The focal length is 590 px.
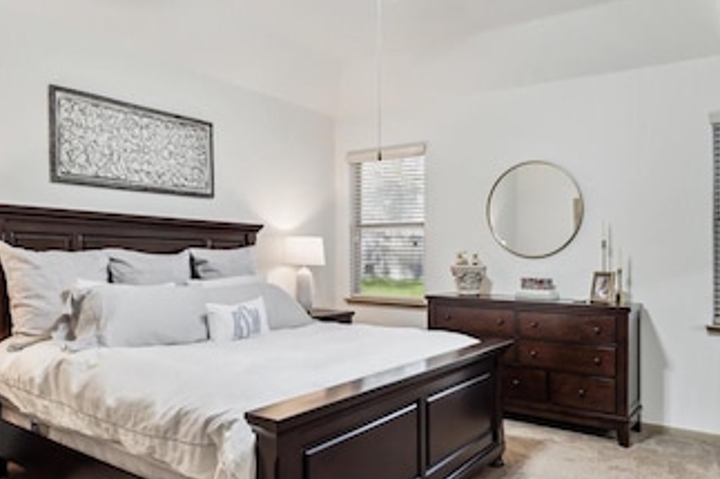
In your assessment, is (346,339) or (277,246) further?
(277,246)

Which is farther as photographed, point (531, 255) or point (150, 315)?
point (531, 255)

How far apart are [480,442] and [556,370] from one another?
109cm

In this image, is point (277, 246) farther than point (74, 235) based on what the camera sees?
Yes

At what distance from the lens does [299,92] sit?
5.28m

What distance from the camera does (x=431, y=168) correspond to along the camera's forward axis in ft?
16.9

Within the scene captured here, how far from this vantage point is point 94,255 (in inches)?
139

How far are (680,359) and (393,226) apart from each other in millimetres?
2555

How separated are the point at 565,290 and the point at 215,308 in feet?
8.61

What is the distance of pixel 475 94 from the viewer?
16.0 feet

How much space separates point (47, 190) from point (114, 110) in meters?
0.71

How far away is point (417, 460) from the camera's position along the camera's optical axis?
2.58 metres

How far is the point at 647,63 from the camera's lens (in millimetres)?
4080

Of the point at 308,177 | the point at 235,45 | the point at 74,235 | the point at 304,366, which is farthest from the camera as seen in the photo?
the point at 308,177

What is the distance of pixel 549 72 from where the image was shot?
446cm

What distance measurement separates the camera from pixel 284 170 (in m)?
5.28

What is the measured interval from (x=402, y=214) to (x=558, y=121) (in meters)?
1.59

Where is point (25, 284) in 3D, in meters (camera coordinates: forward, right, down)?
(3.17, -1.78, 0.24)

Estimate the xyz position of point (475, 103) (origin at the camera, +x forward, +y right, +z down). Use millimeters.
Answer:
(4906, 959, -1124)

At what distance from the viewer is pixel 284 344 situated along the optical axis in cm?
314

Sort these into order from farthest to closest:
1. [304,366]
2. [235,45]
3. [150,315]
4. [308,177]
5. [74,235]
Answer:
1. [308,177]
2. [235,45]
3. [74,235]
4. [150,315]
5. [304,366]

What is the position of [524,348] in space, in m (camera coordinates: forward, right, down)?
(4.10, 1.14, 0.76)

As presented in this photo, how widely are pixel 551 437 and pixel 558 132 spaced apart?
7.29ft
